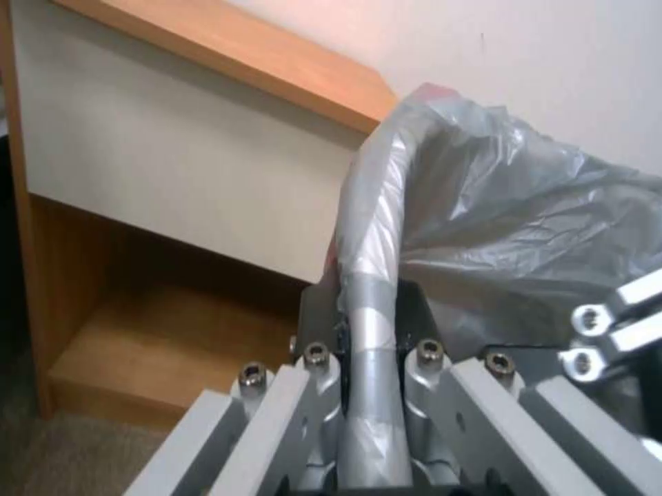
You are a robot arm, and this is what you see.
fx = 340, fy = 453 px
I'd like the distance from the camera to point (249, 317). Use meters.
0.657 m
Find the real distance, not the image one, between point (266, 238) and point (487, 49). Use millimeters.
523 mm
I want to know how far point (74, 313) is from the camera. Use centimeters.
49.6 cm
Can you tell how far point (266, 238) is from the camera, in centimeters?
38.9 cm
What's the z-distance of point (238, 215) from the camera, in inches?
14.8 in
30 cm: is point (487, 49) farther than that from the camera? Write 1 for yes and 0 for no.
1
